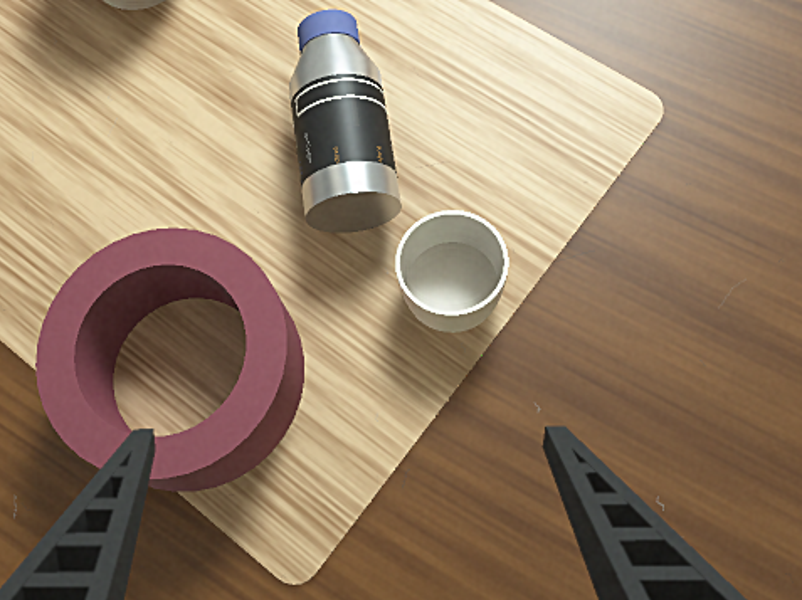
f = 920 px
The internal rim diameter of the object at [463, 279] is 4 centimetres.
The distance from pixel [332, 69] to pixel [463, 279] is 11 centimetres.
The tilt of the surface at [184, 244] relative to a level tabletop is 0 deg.
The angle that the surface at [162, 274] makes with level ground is 90 deg.
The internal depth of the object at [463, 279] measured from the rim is 3 centimetres.
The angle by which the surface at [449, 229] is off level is 87 deg.
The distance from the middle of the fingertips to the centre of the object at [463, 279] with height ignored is 11 centimetres.
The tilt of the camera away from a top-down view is 18 deg.
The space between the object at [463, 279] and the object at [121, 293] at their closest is 5 centimetres.
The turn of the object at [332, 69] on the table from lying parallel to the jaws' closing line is 84 deg.
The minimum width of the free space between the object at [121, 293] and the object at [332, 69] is 3 centimetres.
